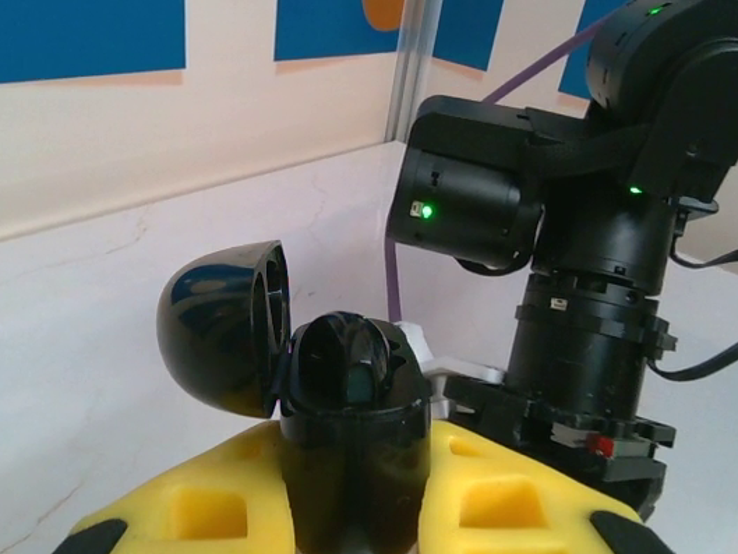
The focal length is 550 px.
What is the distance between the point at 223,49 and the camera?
1.955 feet

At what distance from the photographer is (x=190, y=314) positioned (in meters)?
0.071

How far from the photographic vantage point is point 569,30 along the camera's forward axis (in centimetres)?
70.3

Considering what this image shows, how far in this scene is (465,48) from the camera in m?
0.801

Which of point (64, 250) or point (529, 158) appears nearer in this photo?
point (529, 158)

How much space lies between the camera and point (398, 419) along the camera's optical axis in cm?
6.8

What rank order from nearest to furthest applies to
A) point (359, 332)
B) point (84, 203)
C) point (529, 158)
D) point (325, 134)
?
point (359, 332)
point (529, 158)
point (84, 203)
point (325, 134)

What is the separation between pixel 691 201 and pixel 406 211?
0.112m

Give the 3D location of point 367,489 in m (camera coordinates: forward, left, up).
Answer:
(0.069, 0.000, -0.026)

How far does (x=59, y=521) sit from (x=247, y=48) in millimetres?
521

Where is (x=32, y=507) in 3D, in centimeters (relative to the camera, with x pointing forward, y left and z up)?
(27.4, 17.0, -11.7)

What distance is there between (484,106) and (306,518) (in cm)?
21.4

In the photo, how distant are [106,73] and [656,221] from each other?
1.617 feet

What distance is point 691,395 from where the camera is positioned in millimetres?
428

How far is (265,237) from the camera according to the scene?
54.3 centimetres

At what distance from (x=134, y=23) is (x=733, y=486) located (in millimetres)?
608

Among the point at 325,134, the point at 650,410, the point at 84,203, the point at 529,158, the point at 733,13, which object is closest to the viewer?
the point at 733,13

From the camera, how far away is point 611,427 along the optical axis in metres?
0.218

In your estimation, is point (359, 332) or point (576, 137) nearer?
point (359, 332)

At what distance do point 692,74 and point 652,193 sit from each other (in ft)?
0.146

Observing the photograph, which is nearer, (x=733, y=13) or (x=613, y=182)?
(x=733, y=13)

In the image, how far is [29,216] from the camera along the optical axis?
1.670 feet

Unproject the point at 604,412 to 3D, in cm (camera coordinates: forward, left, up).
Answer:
(22.9, -9.6, -5.5)
